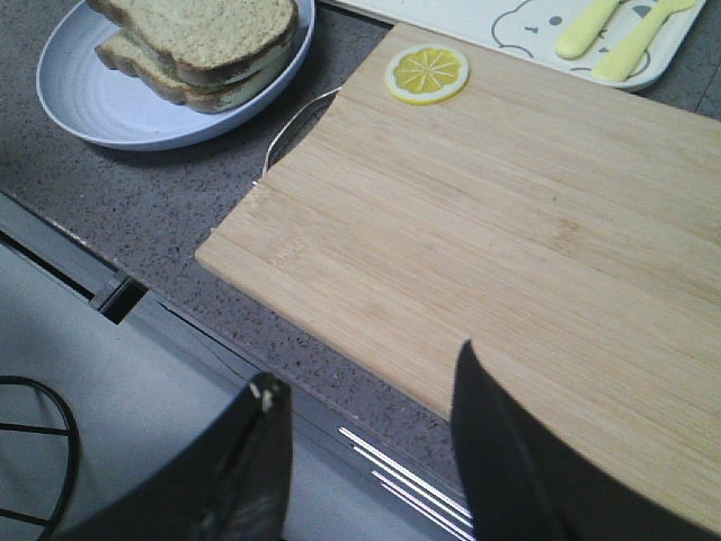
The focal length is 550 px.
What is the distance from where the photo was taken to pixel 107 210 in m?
0.398

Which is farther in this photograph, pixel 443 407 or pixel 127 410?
pixel 127 410

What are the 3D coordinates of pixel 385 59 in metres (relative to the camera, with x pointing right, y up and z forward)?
(0.021, 0.145, 0.407)

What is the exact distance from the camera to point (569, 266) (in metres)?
0.303

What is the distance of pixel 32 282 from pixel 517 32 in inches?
55.57

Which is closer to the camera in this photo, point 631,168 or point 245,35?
point 631,168

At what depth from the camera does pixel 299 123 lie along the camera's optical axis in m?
0.407

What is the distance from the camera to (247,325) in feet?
1.093

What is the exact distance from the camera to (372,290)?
31.4 centimetres

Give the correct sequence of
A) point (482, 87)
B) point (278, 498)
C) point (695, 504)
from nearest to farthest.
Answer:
point (278, 498) → point (695, 504) → point (482, 87)

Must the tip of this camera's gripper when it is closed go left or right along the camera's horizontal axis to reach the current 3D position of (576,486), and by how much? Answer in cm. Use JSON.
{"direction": "right", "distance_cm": 2.5}

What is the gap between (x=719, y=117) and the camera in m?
0.357

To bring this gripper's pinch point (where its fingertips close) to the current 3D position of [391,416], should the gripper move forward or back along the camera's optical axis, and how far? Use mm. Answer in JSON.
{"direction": "forward", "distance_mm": 175}

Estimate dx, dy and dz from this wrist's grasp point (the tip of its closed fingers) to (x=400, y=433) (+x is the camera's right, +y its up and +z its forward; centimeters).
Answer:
(1.9, -5.8, 17.0)

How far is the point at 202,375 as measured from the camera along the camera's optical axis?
1235 mm

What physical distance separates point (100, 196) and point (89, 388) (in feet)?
3.323

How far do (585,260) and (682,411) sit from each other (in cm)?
8.7

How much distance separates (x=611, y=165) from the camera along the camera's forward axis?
33.1 cm

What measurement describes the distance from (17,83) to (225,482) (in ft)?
1.749

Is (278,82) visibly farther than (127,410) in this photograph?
No

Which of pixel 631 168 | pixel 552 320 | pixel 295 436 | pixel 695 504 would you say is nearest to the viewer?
pixel 695 504

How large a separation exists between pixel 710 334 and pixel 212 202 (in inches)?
12.04

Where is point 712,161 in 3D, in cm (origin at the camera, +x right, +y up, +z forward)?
(20.4, 5.5, 32.2)

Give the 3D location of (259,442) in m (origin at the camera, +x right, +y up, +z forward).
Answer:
(-0.016, -0.030, 0.089)

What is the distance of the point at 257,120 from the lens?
1.386 ft

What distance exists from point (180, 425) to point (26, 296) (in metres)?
0.575

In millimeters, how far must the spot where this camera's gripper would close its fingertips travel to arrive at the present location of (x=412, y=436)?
180
